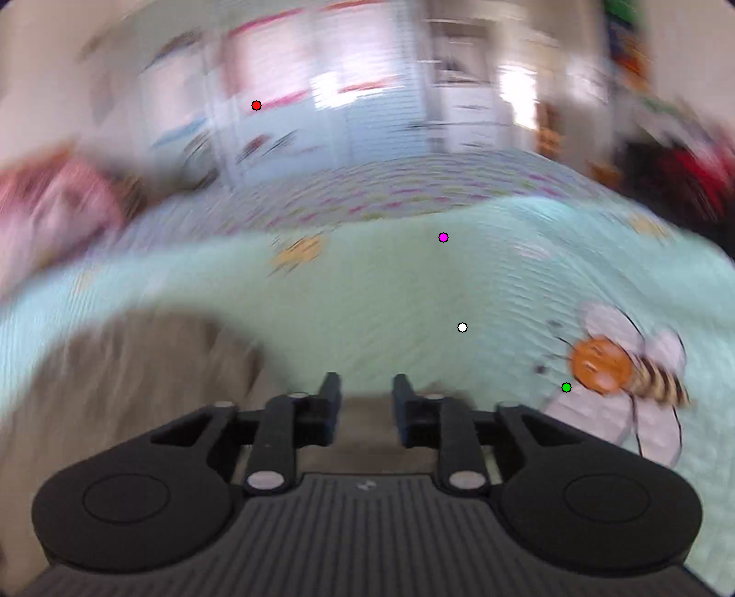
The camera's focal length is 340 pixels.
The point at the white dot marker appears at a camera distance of 0.27 m.
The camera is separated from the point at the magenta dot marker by 0.43 m.
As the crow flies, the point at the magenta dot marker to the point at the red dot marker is 1.92 m.
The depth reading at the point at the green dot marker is 0.19 m.
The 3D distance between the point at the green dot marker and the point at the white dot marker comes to 0.10 m.
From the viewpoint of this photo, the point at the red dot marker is 1.78 m away.
